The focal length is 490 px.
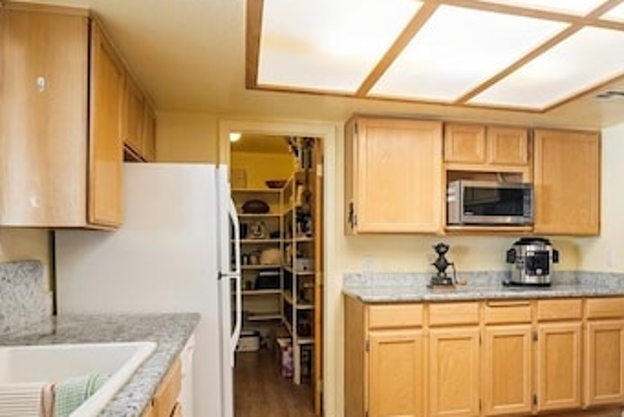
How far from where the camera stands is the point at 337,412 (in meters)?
3.36

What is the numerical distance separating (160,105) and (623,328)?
3.40 m

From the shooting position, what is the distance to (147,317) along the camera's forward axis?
7.64ft

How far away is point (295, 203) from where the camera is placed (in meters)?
4.79

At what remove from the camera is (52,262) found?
2.52 meters

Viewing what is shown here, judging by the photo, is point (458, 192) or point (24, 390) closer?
point (24, 390)

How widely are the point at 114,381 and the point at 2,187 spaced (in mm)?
1140

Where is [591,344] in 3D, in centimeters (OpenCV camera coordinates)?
(191, 92, 302)

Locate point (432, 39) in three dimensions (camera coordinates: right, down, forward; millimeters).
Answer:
(532, -719, 2136)

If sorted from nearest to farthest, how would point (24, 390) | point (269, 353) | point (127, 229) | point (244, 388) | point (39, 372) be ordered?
point (24, 390) < point (39, 372) < point (127, 229) < point (244, 388) < point (269, 353)

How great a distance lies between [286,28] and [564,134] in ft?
7.82

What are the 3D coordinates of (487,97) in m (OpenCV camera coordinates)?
(1.07, -0.66, 2.90)

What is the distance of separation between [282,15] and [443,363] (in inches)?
83.4

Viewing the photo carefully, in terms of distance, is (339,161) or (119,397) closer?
(119,397)

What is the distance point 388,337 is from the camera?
284cm

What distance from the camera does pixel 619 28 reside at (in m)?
1.91

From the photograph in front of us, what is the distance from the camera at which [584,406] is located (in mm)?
2963

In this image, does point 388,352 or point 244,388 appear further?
point 244,388

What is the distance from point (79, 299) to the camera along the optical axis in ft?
8.04

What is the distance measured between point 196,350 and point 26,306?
0.72 meters

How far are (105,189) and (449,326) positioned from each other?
201 centimetres

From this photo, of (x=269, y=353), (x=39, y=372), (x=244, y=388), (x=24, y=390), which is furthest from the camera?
(x=269, y=353)

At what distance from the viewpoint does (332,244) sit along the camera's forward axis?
137 inches
